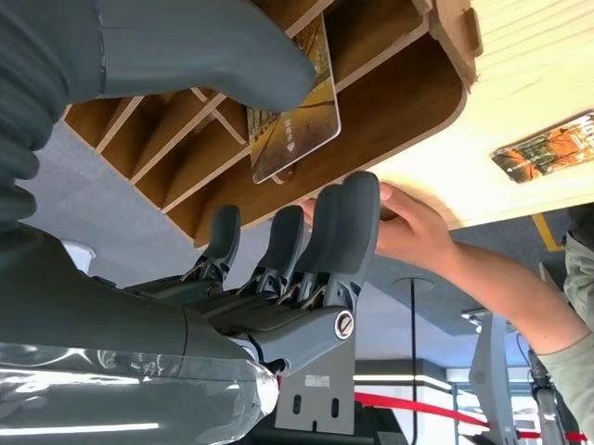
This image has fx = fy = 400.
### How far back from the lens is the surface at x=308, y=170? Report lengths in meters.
0.185

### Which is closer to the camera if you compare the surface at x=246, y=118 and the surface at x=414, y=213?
surface at x=246, y=118

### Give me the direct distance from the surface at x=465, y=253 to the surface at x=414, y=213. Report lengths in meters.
0.096

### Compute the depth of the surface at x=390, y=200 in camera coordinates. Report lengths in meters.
0.405

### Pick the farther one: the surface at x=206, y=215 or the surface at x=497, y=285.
surface at x=497, y=285

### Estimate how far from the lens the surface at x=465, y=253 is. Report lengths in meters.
0.457

